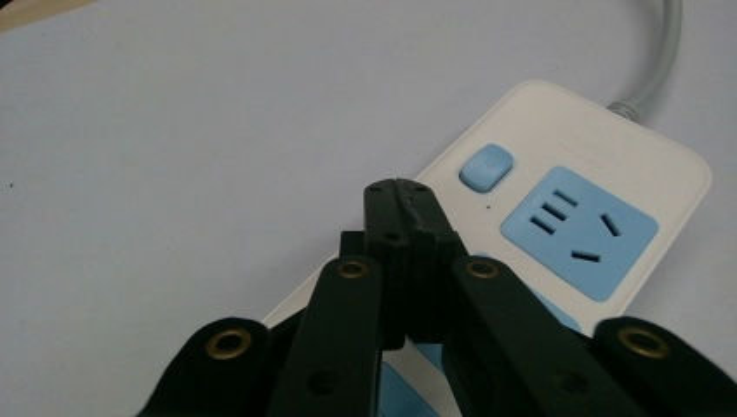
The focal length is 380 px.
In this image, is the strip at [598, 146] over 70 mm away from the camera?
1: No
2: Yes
2

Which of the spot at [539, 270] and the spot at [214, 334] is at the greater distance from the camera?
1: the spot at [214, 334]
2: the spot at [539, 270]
2

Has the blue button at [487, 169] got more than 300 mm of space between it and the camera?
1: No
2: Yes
1

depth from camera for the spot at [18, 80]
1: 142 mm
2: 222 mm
2

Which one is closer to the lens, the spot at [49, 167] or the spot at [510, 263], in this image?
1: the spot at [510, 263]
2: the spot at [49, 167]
1

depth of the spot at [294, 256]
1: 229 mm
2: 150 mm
2

